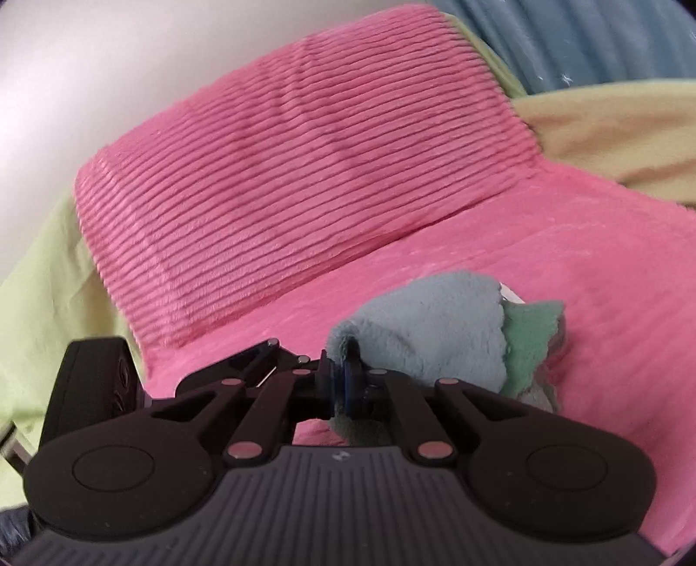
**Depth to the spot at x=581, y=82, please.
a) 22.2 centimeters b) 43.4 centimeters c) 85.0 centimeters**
b) 43.4 centimeters

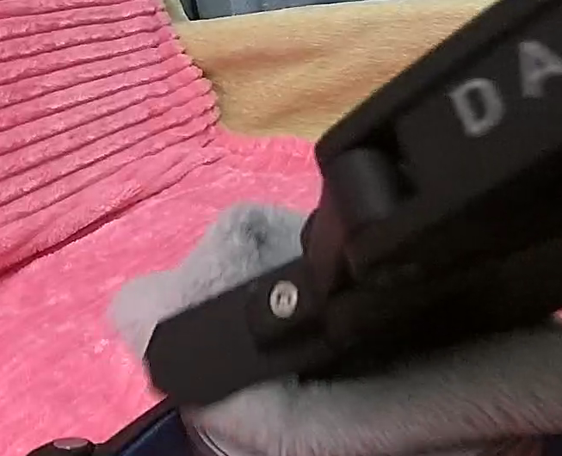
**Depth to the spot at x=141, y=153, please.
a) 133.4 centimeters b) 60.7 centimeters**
b) 60.7 centimeters

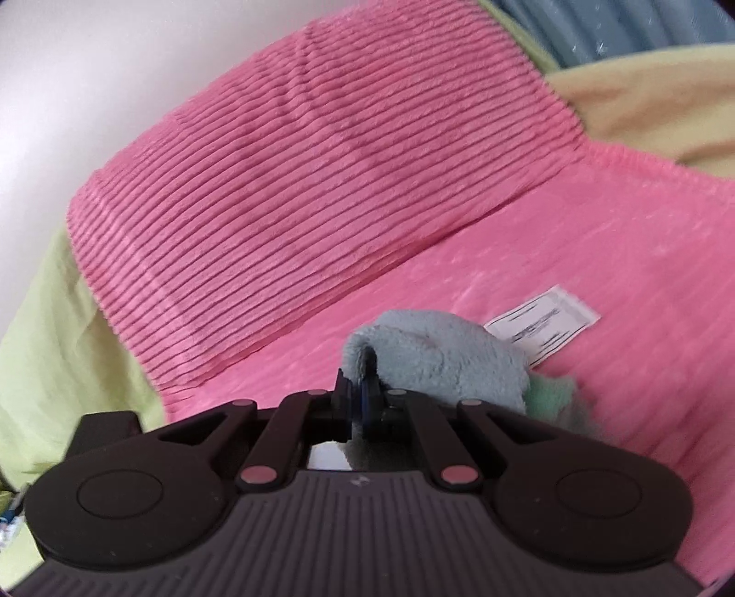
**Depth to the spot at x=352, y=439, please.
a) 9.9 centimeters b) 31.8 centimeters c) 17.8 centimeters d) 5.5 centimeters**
a) 9.9 centimeters

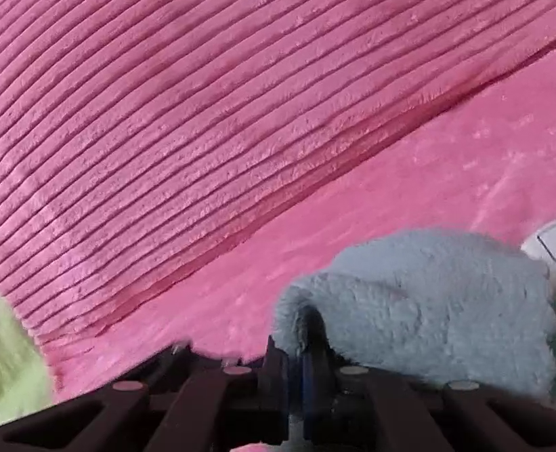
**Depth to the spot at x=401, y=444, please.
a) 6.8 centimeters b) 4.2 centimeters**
a) 6.8 centimeters

